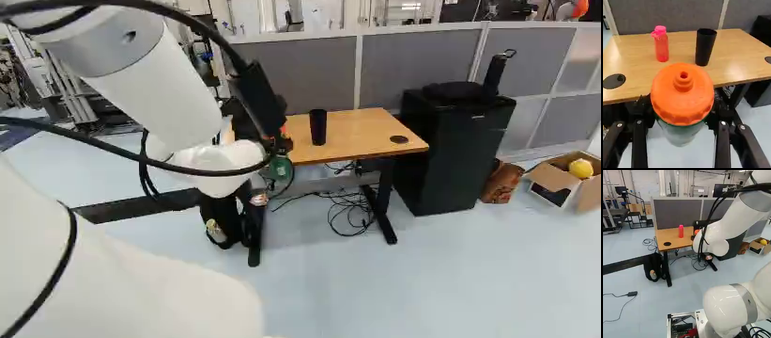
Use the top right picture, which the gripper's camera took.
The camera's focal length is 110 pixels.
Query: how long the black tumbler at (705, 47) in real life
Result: around 182 millimetres
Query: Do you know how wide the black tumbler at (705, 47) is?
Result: That'd be about 76 millimetres.
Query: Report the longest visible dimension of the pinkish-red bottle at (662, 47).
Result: That's around 182 millimetres.
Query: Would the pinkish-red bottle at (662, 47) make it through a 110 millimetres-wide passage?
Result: Yep
